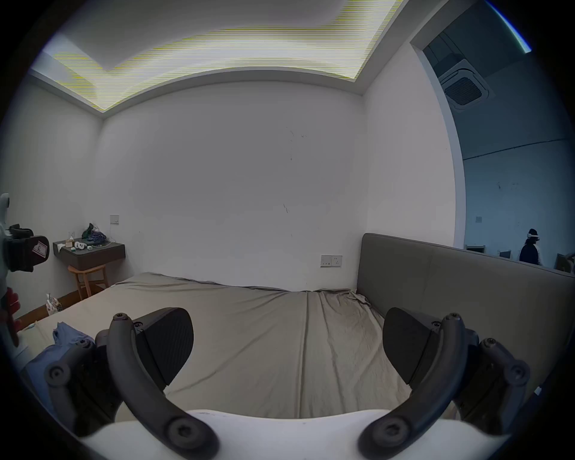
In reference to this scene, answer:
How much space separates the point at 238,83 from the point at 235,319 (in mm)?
1942

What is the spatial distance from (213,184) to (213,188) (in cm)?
3.7

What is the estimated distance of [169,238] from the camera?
4.139ft

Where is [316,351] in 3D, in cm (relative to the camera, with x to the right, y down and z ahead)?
(12.9, 54.5, 63.7)

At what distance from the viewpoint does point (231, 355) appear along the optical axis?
0.57 m

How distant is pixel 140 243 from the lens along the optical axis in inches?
48.92

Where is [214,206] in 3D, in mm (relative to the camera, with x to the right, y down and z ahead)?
(-579, -187, 1270)

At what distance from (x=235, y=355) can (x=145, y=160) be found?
179.3 cm

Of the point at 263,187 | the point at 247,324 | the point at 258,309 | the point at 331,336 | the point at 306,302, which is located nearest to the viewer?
the point at 331,336

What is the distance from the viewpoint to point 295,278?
1.35 meters

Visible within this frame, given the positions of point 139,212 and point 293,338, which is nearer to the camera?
point 293,338

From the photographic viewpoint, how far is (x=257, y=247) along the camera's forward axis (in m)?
1.31

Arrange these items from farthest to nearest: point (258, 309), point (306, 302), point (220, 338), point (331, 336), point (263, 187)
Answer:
point (263, 187), point (306, 302), point (258, 309), point (331, 336), point (220, 338)

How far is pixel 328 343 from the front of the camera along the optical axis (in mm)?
688

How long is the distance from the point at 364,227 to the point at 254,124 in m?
1.27

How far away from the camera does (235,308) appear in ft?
3.20

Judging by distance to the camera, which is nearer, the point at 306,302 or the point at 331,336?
the point at 331,336

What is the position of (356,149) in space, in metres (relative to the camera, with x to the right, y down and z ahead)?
(0.599, -0.702, 1.295)

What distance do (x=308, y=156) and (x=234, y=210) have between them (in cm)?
73.1

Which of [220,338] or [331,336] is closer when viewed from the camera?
[220,338]

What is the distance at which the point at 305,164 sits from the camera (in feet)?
4.21

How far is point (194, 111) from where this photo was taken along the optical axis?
118.9 centimetres

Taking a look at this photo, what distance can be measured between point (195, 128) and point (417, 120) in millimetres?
1700
